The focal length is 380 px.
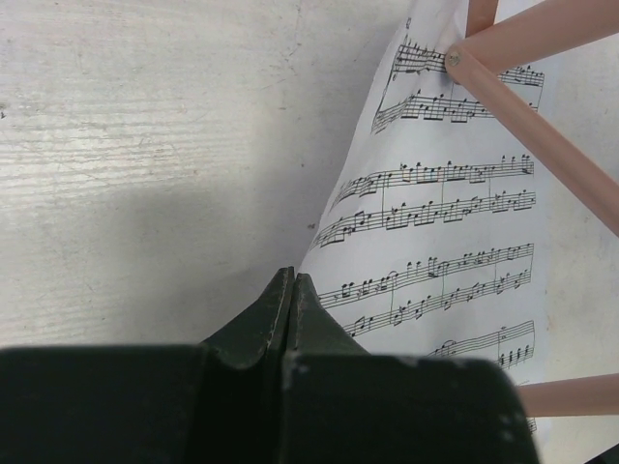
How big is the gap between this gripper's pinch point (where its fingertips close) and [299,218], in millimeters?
37

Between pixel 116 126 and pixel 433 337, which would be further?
pixel 433 337

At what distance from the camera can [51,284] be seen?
0.454 feet

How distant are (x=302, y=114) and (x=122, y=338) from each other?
12.1 cm

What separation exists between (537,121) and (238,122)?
115 millimetres

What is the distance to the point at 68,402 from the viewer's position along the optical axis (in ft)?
0.102

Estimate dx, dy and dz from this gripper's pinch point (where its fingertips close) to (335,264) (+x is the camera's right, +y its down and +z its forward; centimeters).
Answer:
(1.8, -0.4, 2.4)

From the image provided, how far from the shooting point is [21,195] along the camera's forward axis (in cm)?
13.2

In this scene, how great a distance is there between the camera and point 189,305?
159 mm

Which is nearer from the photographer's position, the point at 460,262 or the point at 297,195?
the point at 297,195

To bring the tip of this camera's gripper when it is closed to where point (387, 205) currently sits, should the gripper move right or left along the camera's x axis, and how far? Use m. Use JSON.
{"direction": "right", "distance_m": 0.043}

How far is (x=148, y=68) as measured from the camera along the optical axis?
145 millimetres

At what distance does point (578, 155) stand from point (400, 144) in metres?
0.071

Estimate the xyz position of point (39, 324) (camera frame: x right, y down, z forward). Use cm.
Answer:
(-9.8, 3.2, 13.8)

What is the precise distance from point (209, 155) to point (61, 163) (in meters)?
0.053

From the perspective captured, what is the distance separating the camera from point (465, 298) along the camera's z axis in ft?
0.729

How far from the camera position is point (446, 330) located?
0.716 feet

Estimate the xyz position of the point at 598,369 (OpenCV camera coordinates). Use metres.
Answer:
(0.226, 0.104, 0.293)

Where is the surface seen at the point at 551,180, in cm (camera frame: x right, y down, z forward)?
(15.9, -3.7, 24.5)

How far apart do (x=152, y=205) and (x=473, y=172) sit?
0.163m

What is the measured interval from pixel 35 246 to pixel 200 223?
59 millimetres

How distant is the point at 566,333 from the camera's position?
10.63 inches

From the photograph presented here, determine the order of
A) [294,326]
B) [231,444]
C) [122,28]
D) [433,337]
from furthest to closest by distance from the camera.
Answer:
[433,337] → [122,28] → [294,326] → [231,444]

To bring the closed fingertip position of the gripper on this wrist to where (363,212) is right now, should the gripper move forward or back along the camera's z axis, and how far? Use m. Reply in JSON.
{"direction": "forward", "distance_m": 0.026}

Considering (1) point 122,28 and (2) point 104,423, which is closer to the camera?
(2) point 104,423

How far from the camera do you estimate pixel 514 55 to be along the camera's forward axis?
0.477 feet

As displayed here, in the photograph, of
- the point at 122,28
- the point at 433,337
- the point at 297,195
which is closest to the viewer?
the point at 122,28
